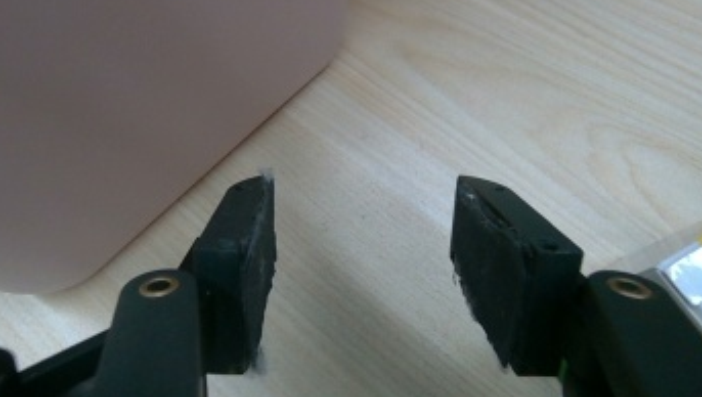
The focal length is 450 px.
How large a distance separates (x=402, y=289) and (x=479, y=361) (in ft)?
0.10

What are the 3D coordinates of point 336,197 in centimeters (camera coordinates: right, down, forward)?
(-0.5, 0.0, 15.0)

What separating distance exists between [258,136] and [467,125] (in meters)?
0.08

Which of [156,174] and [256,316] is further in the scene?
[156,174]

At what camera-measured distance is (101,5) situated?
80 mm

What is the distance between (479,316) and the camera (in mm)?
90

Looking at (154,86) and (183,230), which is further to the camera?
(183,230)

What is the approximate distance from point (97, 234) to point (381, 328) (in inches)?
3.39

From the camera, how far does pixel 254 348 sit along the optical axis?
0.260 feet

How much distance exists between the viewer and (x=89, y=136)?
9.7cm

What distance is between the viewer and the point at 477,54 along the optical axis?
180 millimetres

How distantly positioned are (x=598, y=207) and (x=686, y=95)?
6.7 centimetres

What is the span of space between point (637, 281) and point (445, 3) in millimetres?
155

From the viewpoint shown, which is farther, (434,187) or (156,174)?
(434,187)

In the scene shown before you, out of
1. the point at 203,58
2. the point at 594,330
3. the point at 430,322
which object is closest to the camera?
the point at 594,330

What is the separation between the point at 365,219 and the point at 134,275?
0.07 metres

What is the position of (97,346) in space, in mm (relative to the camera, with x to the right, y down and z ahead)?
(-37, 22, 64)

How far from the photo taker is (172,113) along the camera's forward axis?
11.6 cm

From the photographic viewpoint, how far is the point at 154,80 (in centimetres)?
10.3

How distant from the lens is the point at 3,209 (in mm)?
91

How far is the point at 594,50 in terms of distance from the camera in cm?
18.4

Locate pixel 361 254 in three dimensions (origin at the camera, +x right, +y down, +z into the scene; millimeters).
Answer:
(3, 18, 143)

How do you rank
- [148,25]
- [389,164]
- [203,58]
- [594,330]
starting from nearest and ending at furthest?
1. [594,330]
2. [148,25]
3. [203,58]
4. [389,164]
